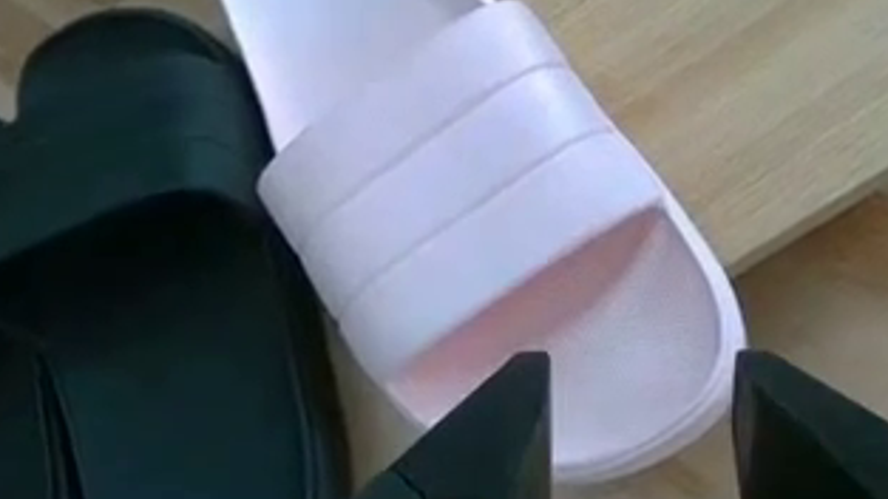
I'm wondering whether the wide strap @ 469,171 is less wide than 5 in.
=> yes
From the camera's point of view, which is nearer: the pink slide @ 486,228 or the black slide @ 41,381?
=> the pink slide
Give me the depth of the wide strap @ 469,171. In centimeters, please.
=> 24.2 cm
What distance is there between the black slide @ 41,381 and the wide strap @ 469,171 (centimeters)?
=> 16.6 cm
